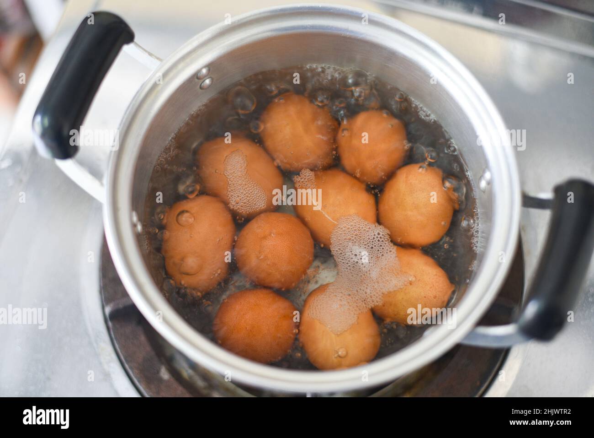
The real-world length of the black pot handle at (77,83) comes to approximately 3 inches.
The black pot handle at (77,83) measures 1 inch across.
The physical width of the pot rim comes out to 9 inches.
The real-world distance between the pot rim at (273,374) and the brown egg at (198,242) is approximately 4 inches.
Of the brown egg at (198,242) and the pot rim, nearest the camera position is the pot rim.
